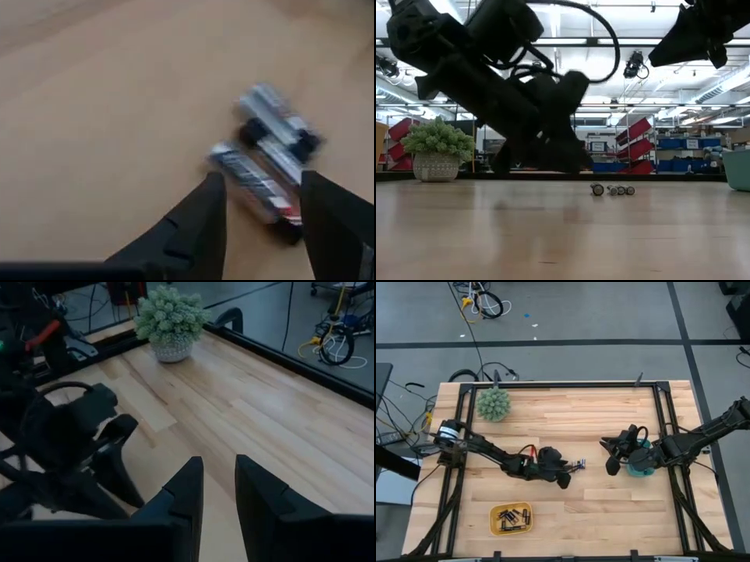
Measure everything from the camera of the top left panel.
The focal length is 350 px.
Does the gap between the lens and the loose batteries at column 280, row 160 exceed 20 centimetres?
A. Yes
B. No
B
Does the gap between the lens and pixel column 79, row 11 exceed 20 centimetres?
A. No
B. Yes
A
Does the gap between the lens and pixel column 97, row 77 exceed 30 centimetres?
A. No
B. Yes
A
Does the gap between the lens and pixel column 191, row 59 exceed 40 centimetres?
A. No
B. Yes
A
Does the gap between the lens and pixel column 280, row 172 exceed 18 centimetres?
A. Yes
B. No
B
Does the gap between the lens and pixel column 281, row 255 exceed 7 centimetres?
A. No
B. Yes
B
